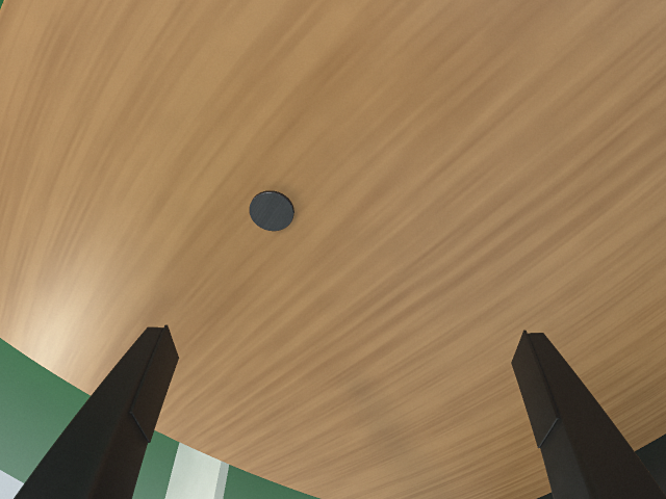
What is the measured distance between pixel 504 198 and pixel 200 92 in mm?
131

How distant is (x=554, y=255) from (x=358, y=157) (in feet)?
0.348

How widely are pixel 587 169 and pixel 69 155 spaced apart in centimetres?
22.9

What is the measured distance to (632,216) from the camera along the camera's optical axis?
17.6 cm

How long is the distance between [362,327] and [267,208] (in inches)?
3.31

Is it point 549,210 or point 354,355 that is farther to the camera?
point 354,355

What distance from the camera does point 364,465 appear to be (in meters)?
0.324

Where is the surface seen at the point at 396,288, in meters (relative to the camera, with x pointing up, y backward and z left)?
(-0.019, -0.208, -0.031)

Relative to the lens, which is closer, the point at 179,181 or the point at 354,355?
the point at 179,181

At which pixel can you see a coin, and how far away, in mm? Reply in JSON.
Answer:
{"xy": [272, 210], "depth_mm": 183}

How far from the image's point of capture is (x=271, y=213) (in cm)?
18.4

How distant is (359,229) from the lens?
18.9 cm

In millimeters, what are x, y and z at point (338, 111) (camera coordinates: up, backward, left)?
(51, -158, -2)

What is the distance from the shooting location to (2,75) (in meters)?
0.147

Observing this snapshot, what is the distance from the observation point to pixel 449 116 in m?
0.156

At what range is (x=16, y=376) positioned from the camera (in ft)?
5.852

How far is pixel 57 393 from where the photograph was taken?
1819 mm
